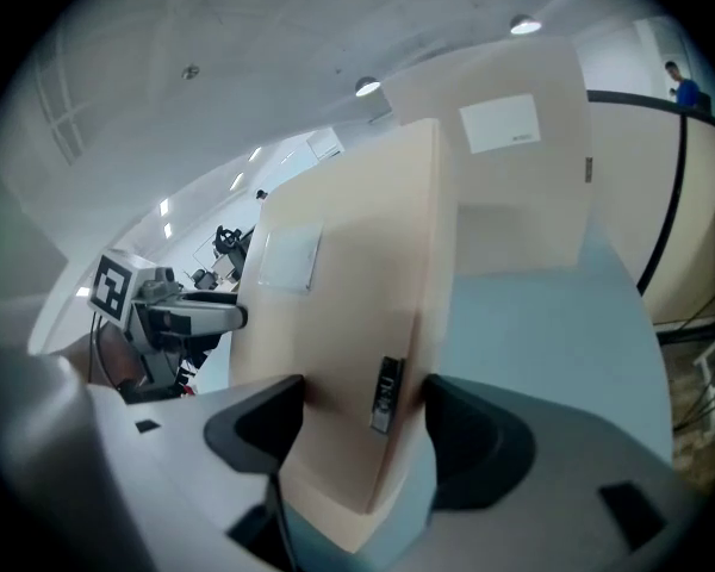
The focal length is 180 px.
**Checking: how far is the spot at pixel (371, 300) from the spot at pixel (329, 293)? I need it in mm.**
27 mm

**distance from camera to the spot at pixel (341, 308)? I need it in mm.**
92 mm

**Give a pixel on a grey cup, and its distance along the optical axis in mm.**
not visible

